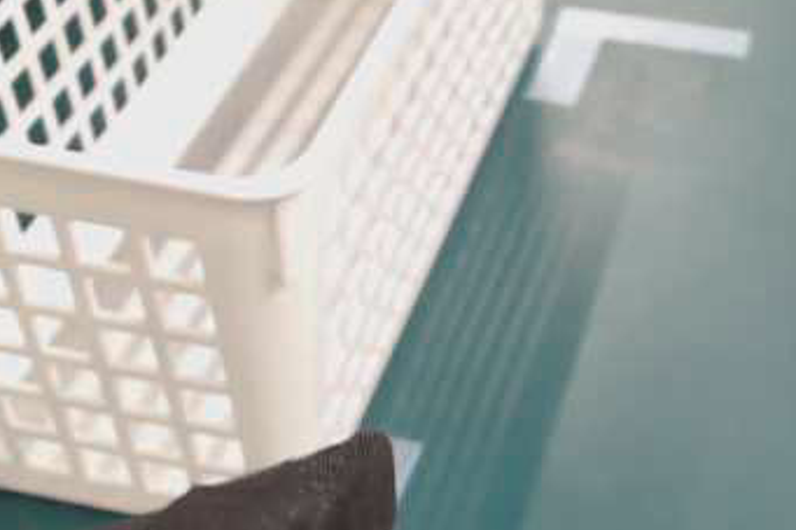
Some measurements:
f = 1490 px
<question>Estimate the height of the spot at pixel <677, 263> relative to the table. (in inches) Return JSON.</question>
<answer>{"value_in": 0.0}</answer>
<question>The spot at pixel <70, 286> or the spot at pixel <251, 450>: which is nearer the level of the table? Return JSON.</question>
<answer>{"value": "spot at pixel <251, 450>"}</answer>
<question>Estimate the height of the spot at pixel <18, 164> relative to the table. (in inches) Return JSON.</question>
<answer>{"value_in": 4.9}</answer>
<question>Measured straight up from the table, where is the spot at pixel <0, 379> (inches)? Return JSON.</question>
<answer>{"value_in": 2.1}</answer>
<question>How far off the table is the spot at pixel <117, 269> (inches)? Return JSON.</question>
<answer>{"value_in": 3.9}</answer>
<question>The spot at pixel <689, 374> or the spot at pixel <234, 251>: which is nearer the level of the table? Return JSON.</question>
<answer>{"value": "spot at pixel <689, 374>"}</answer>
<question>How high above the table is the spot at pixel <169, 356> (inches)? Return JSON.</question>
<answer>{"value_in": 2.8}</answer>
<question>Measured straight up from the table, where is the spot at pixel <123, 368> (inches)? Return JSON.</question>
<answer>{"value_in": 2.6}</answer>
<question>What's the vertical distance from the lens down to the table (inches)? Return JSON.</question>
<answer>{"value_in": 11.5}</answer>
